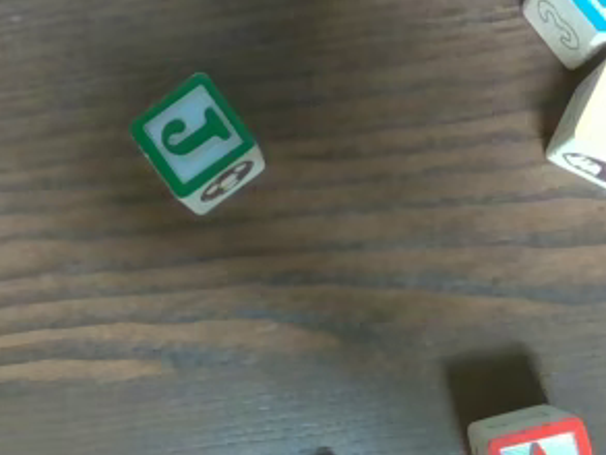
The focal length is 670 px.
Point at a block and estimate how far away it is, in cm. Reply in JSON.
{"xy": [191, 133], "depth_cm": 20.4}
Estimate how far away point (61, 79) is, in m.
0.24
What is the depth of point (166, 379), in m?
0.23
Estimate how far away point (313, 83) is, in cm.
23.6
